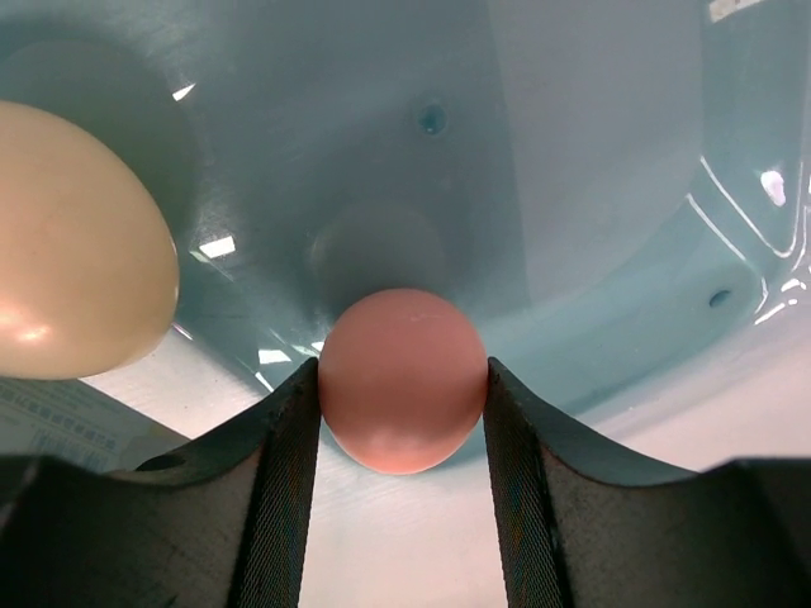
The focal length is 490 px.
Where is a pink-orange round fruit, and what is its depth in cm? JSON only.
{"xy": [403, 332], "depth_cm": 12.4}
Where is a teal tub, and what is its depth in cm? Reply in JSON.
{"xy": [608, 152], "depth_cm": 13.4}
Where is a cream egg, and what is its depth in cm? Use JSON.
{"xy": [70, 241], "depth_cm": 8.6}
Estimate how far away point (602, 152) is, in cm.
13.3
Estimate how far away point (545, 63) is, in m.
0.117
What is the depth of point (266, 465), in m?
0.083
